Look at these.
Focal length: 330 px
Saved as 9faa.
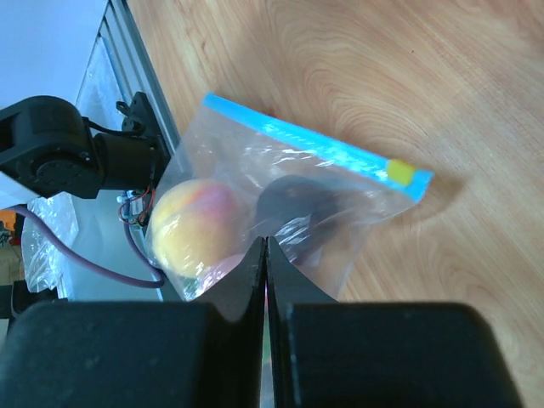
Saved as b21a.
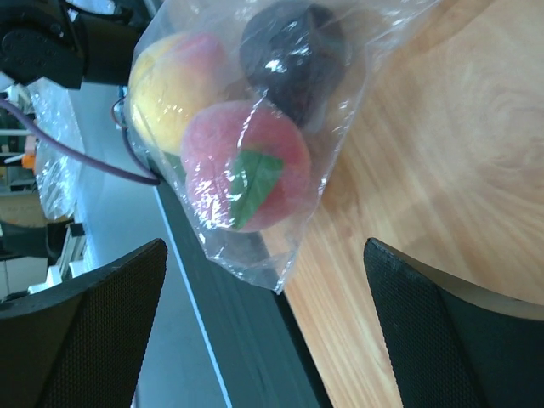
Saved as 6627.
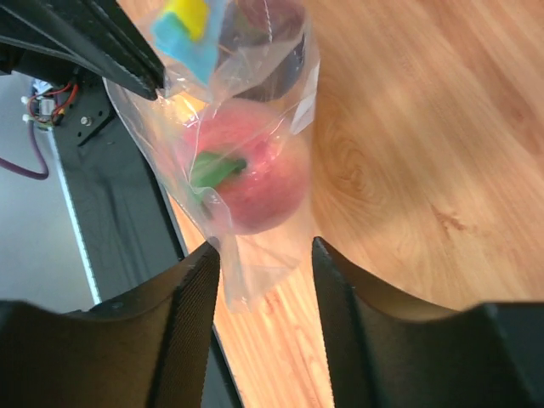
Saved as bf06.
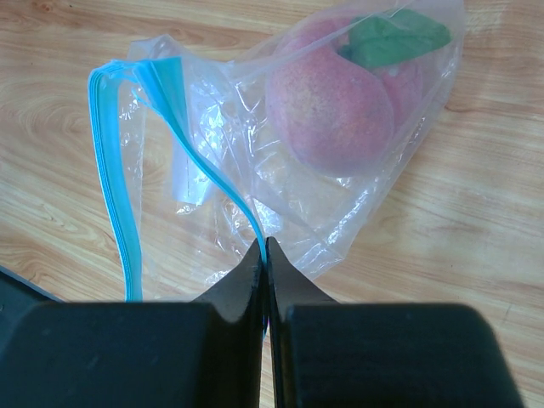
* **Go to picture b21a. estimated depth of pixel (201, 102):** 16.9 cm
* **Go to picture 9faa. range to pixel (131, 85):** 46.2 cm
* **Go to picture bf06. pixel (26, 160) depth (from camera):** 32.2 cm
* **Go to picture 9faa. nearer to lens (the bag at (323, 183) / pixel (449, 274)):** pixel (449, 274)
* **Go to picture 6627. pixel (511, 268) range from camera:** 19.0 cm
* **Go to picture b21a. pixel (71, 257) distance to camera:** 75.9 cm
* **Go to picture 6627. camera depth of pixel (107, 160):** 35.6 cm
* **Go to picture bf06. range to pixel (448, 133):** 18.1 cm
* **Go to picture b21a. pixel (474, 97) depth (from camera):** 13.3 cm
